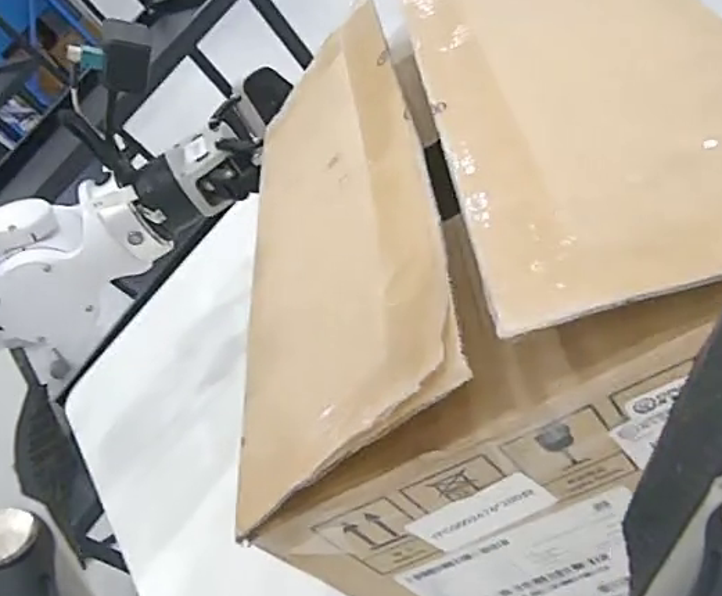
the point at column 4, row 499 depth value: 88 mm
the point at column 197, row 442 range from camera: 574 mm
farther from viewpoint the point at column 161, row 538 vs the point at column 543, row 413: the point at column 161, row 538
